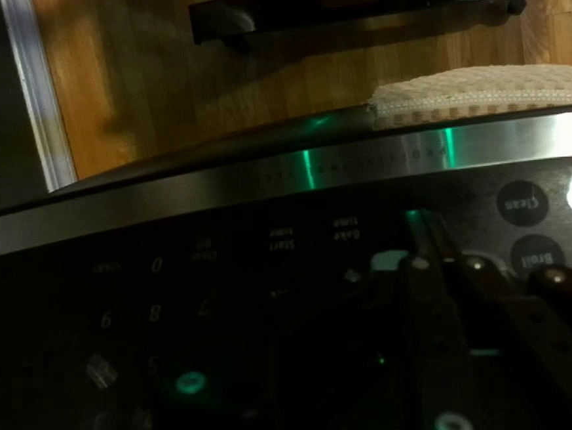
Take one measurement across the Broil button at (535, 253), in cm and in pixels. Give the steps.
Physical size ≈ 1.8 cm
Endpoints: (511, 263), (558, 244)
Apparent size = √((558 − 511)² + (263 − 244)²) = 51 px
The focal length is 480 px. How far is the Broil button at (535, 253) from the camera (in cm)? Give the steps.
Distance from the camera = focal length × physical size ÷ apparent size = 480 × 1.8 ÷ 51 = 16.9 cm
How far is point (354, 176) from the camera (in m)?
0.19
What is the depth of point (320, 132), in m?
0.32
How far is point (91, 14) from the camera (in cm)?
107.2
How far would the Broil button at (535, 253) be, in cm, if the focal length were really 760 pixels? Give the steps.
Distance from the camera = focal length × physical size ÷ apparent size = 760 × 1.8 ÷ 51 = 26.8 cm
